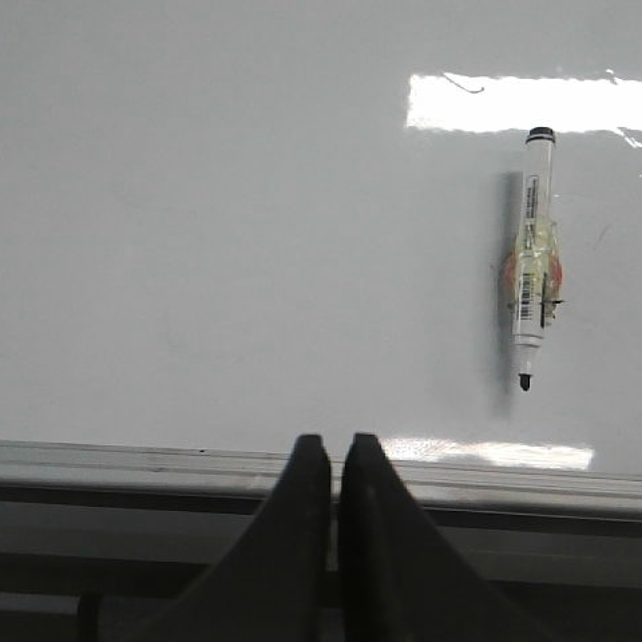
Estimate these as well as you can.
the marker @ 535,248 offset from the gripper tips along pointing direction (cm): 21.6
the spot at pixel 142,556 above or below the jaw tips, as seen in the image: below
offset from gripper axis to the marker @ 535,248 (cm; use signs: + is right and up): 10.1, -2.2
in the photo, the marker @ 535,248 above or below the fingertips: above
